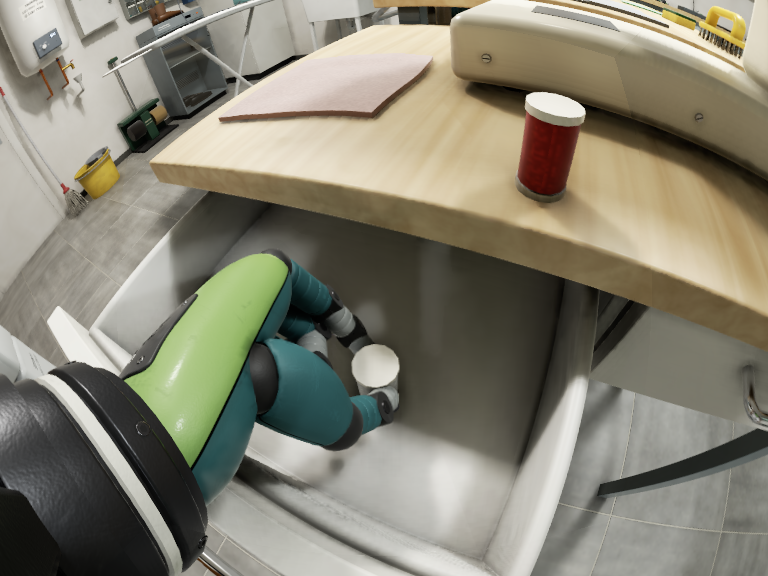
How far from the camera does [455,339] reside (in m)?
0.236

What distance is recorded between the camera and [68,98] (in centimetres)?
161.8

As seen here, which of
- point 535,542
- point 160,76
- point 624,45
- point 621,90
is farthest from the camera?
point 160,76

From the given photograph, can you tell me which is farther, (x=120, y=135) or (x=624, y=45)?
(x=120, y=135)

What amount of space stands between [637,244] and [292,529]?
0.182m

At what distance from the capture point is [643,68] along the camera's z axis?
142 millimetres

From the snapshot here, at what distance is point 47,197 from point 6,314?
1.010 m

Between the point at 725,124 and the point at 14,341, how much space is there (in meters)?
1.630

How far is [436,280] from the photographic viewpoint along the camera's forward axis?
0.269m

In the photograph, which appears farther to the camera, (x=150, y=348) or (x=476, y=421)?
(x=476, y=421)

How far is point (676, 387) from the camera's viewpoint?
0.184 m

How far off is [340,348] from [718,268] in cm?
24.0

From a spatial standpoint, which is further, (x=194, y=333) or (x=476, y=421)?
(x=476, y=421)

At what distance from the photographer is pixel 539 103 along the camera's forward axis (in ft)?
0.373

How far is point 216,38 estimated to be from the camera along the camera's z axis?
260.9 centimetres

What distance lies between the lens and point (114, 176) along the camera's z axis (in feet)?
6.740

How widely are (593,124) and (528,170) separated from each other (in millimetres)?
113

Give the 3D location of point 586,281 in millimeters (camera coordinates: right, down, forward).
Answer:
(93, -3, 137)

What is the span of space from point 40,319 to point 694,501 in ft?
10.027

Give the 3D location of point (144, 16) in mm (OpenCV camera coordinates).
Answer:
(-2202, -2496, 1857)

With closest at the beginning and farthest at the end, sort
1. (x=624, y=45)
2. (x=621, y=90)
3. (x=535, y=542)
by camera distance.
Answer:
1. (x=535, y=542)
2. (x=624, y=45)
3. (x=621, y=90)

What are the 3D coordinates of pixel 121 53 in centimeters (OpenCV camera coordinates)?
(-233.0, -208.2, 186.6)

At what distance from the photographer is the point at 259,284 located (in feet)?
0.362
